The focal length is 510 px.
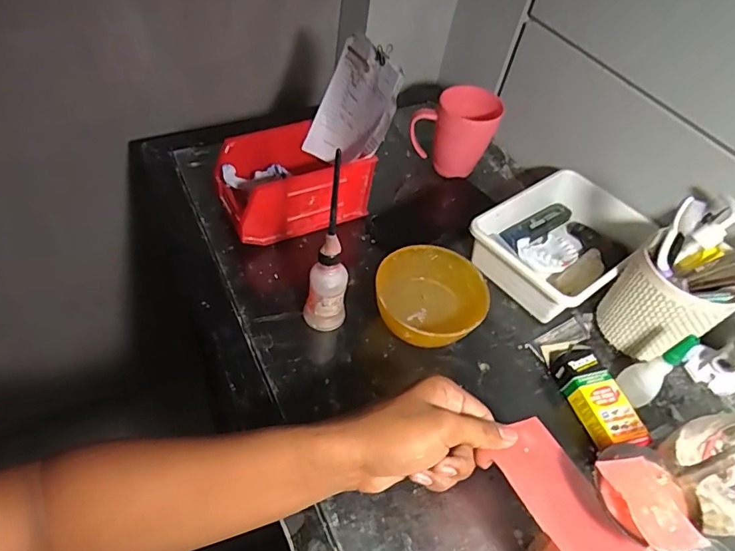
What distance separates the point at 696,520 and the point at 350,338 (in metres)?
0.312

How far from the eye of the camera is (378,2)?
2.350ft

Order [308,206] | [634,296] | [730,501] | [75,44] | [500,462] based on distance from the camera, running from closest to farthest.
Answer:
[500,462] → [730,501] → [634,296] → [308,206] → [75,44]

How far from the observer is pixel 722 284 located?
483 millimetres

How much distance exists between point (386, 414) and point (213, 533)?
0.515ft

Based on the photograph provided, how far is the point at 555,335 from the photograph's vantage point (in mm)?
558

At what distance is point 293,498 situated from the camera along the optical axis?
0.355 metres

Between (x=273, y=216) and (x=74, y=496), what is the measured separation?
0.342m

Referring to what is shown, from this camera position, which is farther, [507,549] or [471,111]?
[471,111]

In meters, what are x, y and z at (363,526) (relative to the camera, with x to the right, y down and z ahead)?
(-0.004, 0.208, 0.409)

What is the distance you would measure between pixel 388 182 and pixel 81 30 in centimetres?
44.5

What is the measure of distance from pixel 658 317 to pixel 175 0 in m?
0.611

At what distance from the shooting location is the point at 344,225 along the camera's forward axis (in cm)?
63.2

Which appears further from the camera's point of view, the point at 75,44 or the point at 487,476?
the point at 75,44

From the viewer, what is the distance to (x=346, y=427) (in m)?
0.349

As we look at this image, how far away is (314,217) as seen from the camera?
1.969 feet

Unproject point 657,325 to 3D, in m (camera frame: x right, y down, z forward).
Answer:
(0.274, 0.049, 0.511)

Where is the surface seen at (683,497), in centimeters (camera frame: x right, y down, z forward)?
(21.4, 15.3, 36.0)

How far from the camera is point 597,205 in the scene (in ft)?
2.131

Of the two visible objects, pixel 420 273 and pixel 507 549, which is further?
pixel 420 273

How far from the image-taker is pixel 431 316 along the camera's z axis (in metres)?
0.552

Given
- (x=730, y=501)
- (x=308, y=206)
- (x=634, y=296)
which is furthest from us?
(x=308, y=206)

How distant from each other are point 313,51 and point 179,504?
66.5 centimetres
